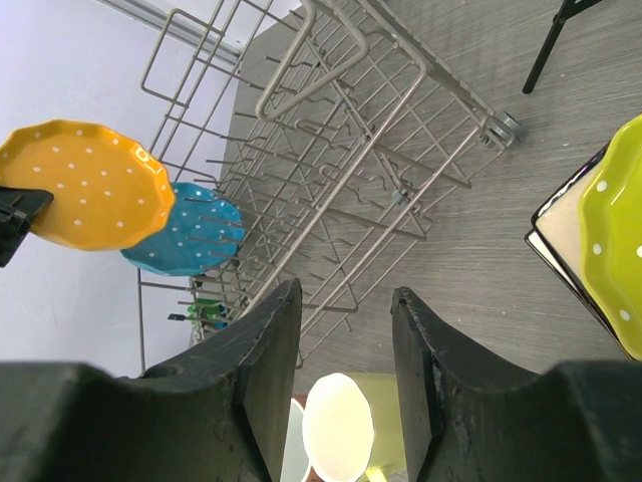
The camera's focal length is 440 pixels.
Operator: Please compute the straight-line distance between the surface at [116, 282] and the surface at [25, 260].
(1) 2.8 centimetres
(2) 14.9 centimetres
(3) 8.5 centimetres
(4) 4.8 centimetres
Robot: 2
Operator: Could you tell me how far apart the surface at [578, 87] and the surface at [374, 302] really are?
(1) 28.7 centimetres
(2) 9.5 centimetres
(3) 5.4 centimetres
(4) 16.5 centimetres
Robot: 1
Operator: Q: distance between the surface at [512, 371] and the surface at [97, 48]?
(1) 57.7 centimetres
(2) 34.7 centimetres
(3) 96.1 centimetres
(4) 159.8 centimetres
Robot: 3
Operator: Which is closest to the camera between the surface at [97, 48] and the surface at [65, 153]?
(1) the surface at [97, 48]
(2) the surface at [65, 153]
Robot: 2
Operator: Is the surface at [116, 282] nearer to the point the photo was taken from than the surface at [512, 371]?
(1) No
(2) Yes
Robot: 1
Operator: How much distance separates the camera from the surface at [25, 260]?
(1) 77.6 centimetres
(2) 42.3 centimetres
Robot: 1
